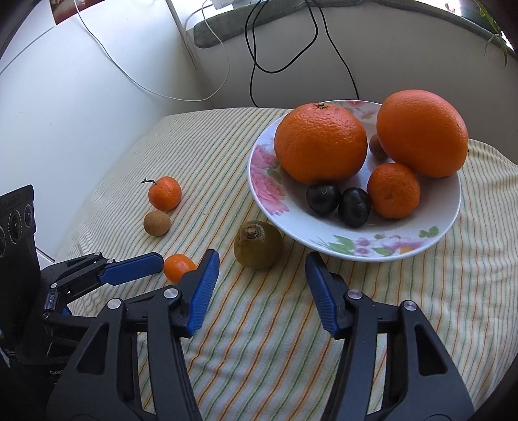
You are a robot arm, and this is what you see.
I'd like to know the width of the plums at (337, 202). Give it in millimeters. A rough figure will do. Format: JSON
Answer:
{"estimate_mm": 23}
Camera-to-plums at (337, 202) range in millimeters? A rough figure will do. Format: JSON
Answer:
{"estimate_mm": 126}
